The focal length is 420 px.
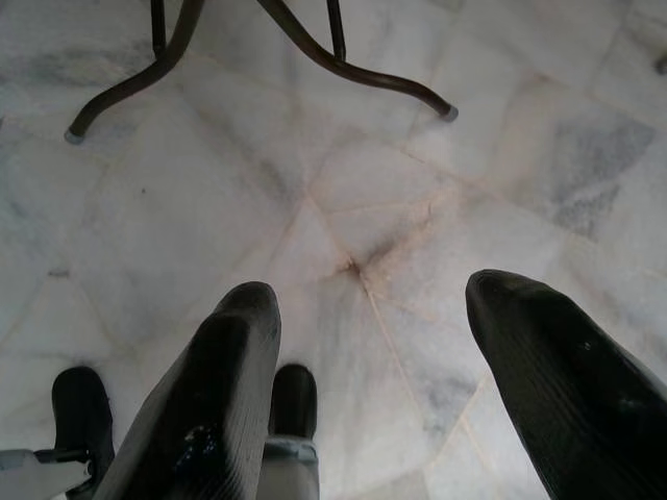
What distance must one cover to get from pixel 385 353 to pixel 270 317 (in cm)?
59.3

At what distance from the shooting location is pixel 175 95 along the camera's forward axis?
0.72 meters

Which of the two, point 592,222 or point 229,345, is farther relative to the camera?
point 592,222

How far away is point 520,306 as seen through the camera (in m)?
0.08

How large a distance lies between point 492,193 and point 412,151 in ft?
0.50

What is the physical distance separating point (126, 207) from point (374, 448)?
21.35 inches

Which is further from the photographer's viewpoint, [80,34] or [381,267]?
[80,34]

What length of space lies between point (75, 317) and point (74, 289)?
4.4 centimetres

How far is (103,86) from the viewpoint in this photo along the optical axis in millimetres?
719

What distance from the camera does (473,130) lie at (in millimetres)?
734

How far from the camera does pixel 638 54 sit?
0.82m

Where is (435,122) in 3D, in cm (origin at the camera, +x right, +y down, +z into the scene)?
(17.5, -21.6, 73.1)

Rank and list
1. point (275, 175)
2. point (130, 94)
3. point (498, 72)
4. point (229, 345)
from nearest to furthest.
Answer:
point (229, 345), point (130, 94), point (275, 175), point (498, 72)

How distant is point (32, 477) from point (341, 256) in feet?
1.53

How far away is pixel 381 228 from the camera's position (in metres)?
0.69

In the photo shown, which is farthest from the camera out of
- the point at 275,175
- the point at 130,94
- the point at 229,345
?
the point at 275,175

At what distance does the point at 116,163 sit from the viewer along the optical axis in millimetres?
691

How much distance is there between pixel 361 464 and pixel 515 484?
23.5 cm

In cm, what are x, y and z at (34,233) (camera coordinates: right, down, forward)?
(-47.7, -2.0, 66.6)

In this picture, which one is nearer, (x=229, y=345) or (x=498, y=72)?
(x=229, y=345)

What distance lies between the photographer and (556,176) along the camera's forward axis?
2.386 ft

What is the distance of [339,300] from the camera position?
0.67 m

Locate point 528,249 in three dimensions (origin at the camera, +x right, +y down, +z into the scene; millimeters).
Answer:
(324, 5, 699)
